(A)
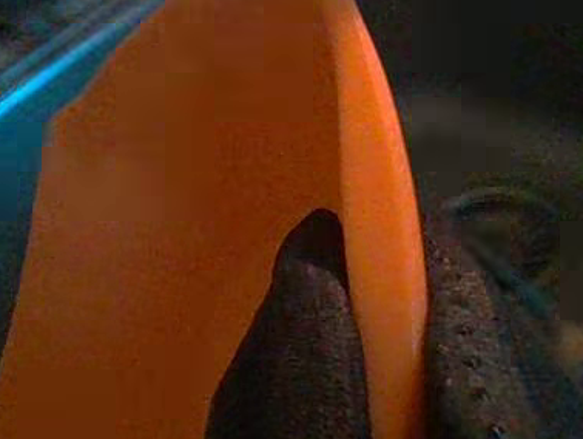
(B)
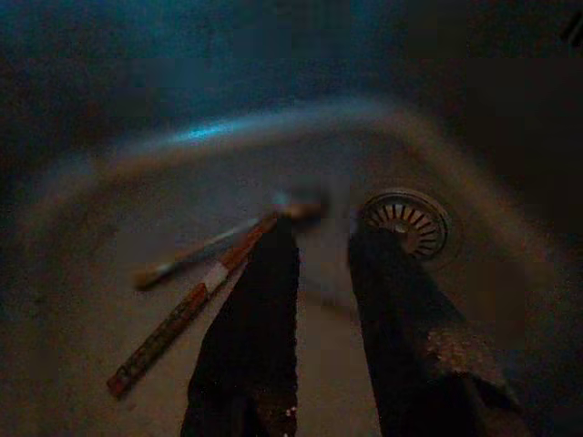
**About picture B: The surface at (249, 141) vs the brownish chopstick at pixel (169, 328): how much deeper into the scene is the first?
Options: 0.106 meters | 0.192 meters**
0.106 meters

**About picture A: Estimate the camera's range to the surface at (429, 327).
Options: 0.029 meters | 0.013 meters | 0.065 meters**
0.065 meters

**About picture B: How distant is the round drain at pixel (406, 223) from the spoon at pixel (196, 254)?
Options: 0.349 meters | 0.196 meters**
0.196 meters

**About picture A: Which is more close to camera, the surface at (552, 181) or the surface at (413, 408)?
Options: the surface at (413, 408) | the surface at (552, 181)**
the surface at (413, 408)

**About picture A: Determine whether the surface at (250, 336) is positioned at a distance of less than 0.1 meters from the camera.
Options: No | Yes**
Yes

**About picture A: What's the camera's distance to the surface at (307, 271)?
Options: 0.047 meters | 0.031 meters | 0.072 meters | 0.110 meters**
0.072 meters

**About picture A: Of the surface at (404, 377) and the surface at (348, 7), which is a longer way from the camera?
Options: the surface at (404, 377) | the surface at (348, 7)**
the surface at (348, 7)

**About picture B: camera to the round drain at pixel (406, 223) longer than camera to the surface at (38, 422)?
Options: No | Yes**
Yes

